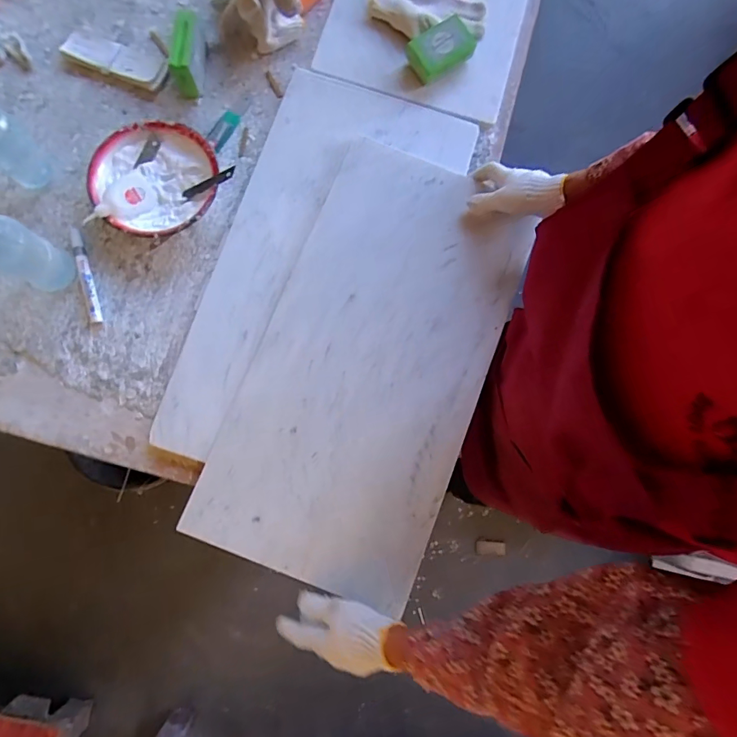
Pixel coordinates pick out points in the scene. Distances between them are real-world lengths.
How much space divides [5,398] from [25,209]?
286 millimetres

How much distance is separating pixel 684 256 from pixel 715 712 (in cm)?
24.4

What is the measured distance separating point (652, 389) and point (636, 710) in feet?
0.64

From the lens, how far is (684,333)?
21.5 centimetres

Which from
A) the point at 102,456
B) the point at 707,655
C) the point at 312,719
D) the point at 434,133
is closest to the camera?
the point at 707,655

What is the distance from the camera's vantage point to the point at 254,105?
66.5 cm

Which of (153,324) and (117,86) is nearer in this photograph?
(153,324)

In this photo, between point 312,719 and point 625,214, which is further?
point 312,719

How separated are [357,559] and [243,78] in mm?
760

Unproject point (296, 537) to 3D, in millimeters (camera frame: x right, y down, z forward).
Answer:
(-92, 217, 534)

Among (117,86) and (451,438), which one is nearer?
(451,438)

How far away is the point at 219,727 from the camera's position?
1176mm

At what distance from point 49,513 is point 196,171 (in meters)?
1.28

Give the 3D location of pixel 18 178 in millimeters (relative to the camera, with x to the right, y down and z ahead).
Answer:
(-513, -279, 609)

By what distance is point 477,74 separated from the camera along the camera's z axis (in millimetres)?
686

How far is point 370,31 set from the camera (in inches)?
27.17

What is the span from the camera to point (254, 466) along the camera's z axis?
54.5 centimetres

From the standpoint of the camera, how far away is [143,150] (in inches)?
23.94

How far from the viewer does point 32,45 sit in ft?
2.23

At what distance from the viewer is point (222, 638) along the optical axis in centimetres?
125.1

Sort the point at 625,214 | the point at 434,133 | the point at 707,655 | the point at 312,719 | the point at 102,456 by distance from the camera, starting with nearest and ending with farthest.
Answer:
the point at 707,655
the point at 625,214
the point at 102,456
the point at 434,133
the point at 312,719

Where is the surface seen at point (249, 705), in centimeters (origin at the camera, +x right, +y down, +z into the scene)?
(-35.3, 99.8, 123.0)

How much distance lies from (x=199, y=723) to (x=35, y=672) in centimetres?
47.9
